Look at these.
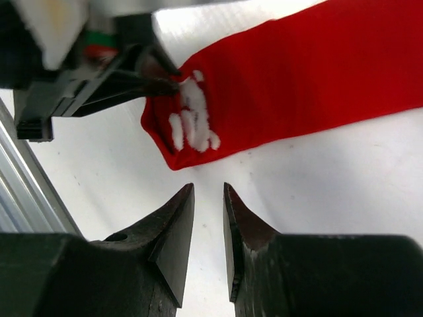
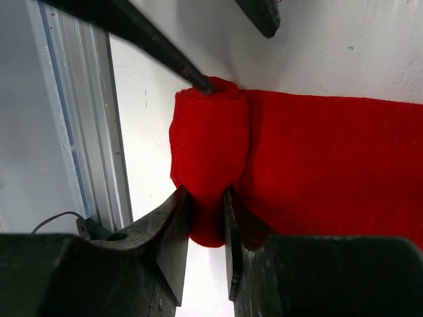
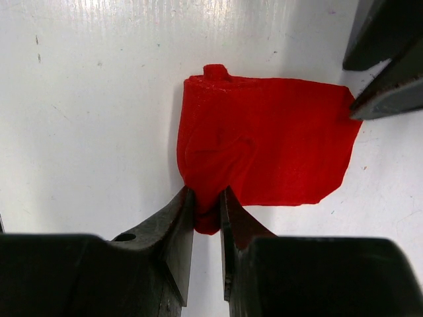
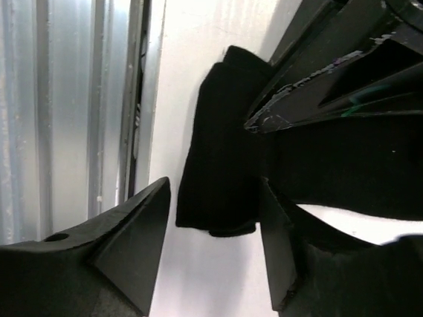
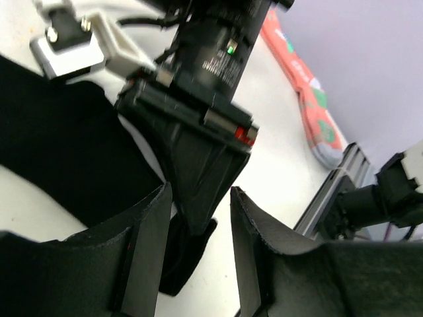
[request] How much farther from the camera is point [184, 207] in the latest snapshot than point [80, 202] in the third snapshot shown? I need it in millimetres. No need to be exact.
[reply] 41
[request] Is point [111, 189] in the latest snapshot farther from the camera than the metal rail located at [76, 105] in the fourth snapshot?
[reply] yes
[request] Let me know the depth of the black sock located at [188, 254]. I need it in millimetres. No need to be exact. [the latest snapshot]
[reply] 223
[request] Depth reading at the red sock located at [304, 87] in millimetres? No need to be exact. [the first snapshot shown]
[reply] 178
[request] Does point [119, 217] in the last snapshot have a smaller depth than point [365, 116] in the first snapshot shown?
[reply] yes
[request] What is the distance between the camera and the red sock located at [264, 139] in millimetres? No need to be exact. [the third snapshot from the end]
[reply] 145
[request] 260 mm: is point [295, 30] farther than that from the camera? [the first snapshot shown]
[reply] no
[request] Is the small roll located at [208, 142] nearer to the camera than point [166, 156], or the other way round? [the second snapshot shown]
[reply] small roll located at [208, 142]
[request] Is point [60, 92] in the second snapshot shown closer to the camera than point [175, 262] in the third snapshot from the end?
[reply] no
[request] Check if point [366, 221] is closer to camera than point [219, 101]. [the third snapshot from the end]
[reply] no
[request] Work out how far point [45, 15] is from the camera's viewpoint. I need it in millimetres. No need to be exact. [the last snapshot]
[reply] 144
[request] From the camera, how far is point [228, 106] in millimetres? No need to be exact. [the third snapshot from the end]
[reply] 123
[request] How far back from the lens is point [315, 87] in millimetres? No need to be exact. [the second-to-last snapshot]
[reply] 115
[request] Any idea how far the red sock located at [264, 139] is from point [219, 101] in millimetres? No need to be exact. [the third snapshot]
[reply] 38
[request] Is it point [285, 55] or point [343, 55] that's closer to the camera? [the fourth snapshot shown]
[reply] point [343, 55]
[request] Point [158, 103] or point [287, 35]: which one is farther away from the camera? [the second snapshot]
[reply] point [158, 103]
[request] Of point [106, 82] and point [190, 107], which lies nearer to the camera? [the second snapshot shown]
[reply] point [190, 107]
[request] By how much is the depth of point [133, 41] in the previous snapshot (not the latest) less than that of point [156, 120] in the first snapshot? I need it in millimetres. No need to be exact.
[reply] 49
